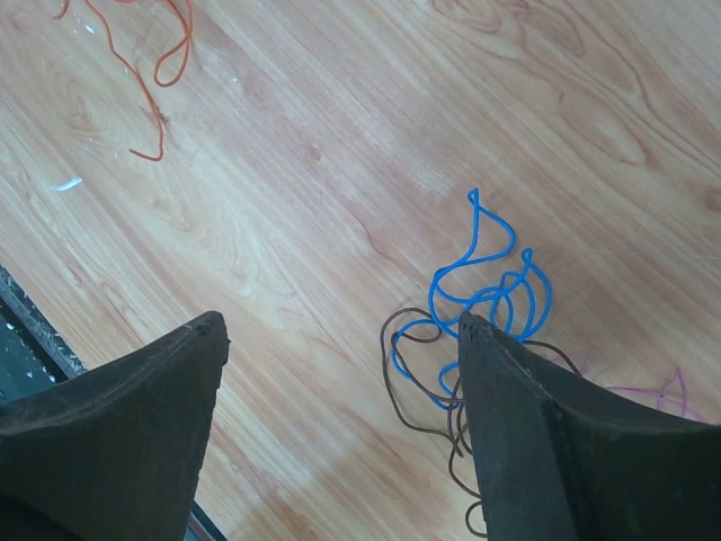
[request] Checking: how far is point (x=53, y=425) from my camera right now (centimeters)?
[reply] 6.7 cm.
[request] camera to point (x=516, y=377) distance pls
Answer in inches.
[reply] 3.6 in.
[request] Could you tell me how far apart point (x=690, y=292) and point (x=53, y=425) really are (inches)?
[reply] 9.0 in.
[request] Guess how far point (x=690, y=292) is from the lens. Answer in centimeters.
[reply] 20.5 cm.
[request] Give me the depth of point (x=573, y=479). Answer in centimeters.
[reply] 6.6 cm.
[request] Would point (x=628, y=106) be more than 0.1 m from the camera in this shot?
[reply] Yes.
